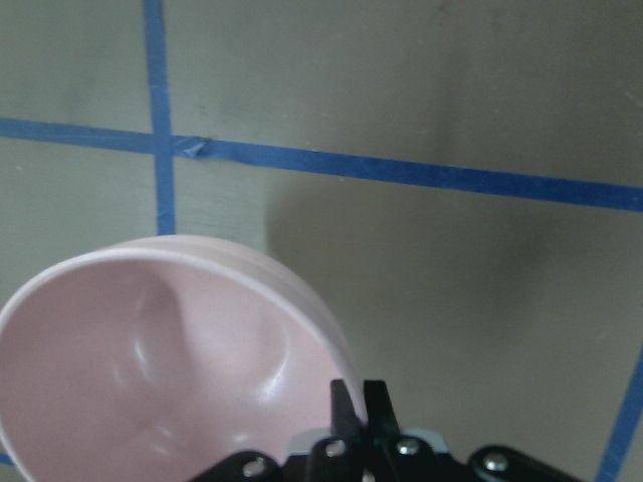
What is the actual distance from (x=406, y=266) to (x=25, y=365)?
0.15 metres

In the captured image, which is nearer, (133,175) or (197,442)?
(197,442)

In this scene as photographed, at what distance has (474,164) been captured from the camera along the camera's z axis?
7.68 inches

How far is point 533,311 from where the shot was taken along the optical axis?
0.21 metres

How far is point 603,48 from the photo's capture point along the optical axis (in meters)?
0.17

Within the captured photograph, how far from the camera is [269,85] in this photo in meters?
0.20

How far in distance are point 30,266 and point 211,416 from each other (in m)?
0.15

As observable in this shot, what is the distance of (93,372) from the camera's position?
169 millimetres

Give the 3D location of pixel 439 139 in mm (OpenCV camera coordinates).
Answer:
(49, -43, 195)

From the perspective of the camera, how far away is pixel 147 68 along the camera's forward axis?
211mm

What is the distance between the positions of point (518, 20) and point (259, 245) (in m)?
0.14

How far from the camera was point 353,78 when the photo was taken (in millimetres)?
194

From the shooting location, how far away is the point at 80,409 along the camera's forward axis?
0.545 ft

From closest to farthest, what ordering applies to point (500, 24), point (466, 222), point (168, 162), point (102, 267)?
point (102, 267) → point (500, 24) → point (466, 222) → point (168, 162)

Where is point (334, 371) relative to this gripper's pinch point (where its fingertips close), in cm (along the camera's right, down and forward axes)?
(-0.8, -1.0, 1.2)

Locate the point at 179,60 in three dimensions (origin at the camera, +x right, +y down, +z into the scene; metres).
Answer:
(-0.064, -0.081, 0.207)

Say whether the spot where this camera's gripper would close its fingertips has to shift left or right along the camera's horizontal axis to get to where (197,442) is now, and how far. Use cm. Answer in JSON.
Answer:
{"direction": "left", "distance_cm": 6.2}

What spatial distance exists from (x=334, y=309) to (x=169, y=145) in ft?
0.37

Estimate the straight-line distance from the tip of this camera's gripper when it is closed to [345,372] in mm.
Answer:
39

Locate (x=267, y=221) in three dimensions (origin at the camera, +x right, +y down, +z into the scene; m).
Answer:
(-0.026, -0.010, 0.224)

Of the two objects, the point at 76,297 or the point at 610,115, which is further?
the point at 610,115

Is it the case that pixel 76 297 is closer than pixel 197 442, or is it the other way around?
pixel 76 297

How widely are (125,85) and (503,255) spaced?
0.19 meters

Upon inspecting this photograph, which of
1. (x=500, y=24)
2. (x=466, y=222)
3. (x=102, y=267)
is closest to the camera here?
(x=102, y=267)

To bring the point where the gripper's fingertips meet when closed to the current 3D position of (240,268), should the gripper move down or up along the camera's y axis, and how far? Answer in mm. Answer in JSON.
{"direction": "up", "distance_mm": 51}

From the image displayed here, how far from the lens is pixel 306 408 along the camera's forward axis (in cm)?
17.9

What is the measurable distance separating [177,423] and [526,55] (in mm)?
198
